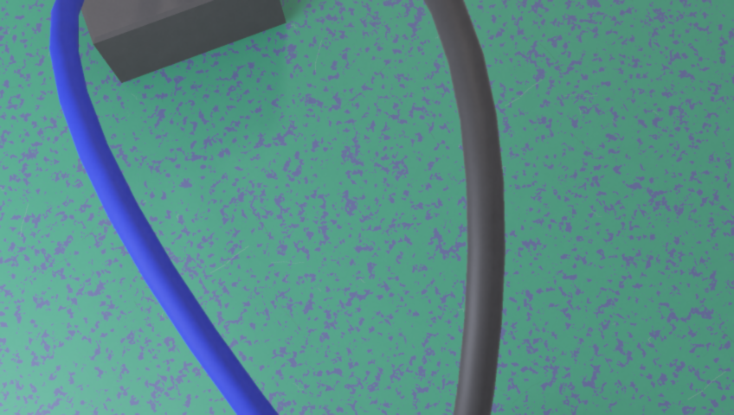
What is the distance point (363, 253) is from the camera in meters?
0.652

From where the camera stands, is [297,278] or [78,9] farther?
[297,278]

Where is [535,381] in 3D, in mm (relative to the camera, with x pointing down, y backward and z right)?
(82, -636, 79)

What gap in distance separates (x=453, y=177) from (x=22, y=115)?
8.47 inches

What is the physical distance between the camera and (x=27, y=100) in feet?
2.211

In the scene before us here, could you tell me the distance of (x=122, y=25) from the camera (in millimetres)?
612

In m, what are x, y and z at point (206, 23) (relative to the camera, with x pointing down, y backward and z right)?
(-0.087, -0.638, -0.076)

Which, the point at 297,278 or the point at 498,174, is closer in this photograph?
the point at 498,174

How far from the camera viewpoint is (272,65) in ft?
2.208

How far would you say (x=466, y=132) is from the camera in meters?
0.368

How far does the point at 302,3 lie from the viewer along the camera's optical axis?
0.679 m

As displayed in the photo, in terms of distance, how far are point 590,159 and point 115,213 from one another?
1.034 ft

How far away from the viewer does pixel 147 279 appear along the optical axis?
39.6 cm

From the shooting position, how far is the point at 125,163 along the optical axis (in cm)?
66.5

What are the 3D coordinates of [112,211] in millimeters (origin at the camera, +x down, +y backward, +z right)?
(1, -402, -75)

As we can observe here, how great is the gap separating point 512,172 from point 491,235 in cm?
30.0

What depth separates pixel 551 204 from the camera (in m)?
0.653

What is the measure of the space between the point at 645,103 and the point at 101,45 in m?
0.262

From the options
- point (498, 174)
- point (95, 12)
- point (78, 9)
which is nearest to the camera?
point (498, 174)

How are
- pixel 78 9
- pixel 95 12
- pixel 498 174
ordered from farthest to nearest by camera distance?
1. pixel 95 12
2. pixel 78 9
3. pixel 498 174

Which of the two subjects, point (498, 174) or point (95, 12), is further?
point (95, 12)

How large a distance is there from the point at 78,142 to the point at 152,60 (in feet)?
0.810

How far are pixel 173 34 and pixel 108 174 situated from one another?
23.9cm
